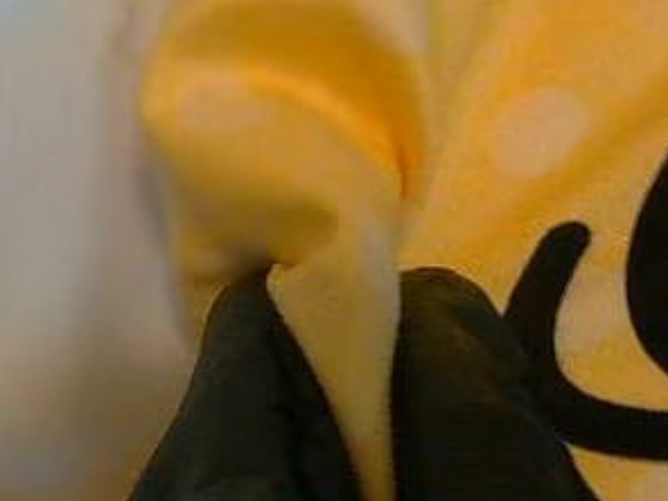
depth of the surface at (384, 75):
8.6 centimeters
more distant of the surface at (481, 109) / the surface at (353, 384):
The surface at (481, 109)
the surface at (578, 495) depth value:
6.5 centimeters
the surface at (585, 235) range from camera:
10.4 centimeters
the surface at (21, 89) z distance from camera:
10.4 centimeters
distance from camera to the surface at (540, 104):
10.1 centimeters
